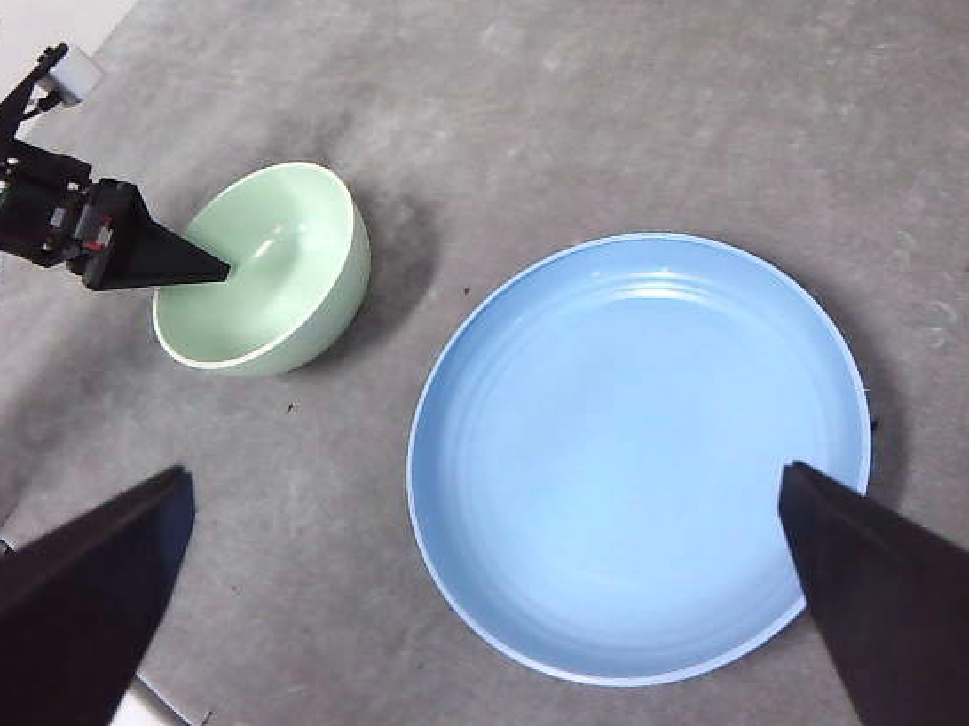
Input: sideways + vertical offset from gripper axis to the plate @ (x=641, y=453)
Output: It's 6.7 cm to the right and 11.8 cm down.
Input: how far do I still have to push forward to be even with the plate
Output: Around 19.8 cm forward.
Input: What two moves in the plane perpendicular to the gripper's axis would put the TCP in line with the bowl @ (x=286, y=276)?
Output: Aligning the claw with the bowl @ (x=286, y=276) in gripper coordinates takes 12.4 cm to the left and 9.5 cm down.
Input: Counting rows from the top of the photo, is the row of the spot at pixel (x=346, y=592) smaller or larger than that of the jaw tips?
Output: The row number is larger for the spot at pixel (x=346, y=592).
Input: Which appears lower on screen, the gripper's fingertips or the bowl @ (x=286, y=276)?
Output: In the picture, the gripper's fingertips appear lower than the bowl @ (x=286, y=276).
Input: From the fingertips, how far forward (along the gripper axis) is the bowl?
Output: About 36.5 cm, forward only.
